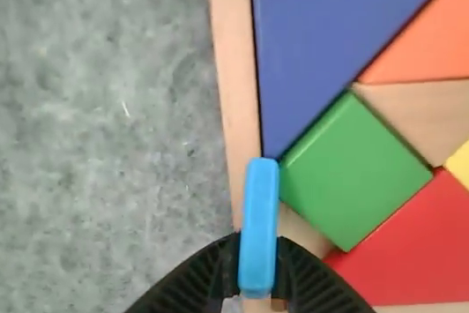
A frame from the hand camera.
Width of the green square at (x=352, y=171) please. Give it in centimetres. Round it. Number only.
4

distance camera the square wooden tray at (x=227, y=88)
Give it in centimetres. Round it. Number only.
11

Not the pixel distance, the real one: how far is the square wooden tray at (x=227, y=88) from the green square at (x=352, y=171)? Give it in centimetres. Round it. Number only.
4

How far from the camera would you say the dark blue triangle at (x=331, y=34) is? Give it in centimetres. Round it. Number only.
11

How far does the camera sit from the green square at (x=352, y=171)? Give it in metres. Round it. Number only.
0.12

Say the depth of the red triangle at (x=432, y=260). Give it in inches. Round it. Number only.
5

